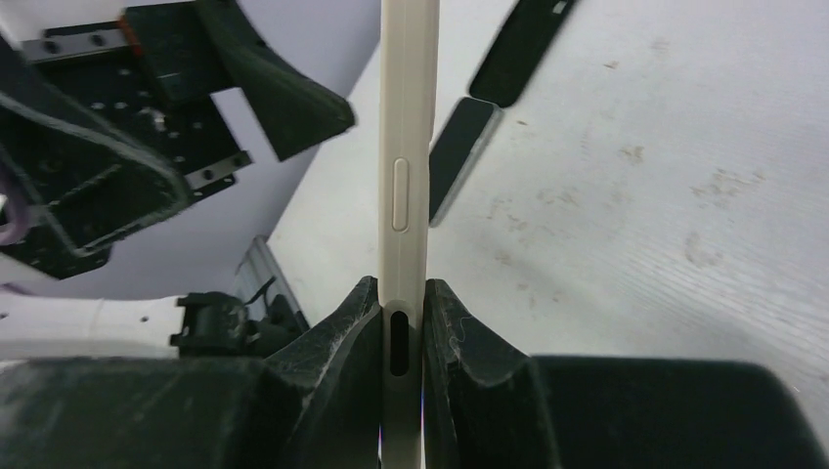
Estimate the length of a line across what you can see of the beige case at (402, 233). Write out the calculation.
Actual span ≈ 1.1 cm
Edges: (380, 233), (427, 234)
Apparent span = √((427 - 380)² + (234 - 233)²) = 47 px
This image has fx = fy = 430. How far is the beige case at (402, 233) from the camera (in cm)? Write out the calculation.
Depth = focal length × actual span / apparent span = 430 × 1.1 / 47 = 10.1 cm
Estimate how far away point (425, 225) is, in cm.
10.4
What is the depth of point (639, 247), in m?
0.300
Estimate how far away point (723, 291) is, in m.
0.256
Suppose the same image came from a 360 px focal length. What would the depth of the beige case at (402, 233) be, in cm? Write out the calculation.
Depth = focal length × actual span / apparent span = 360 × 1.1 / 47 = 8.4 cm
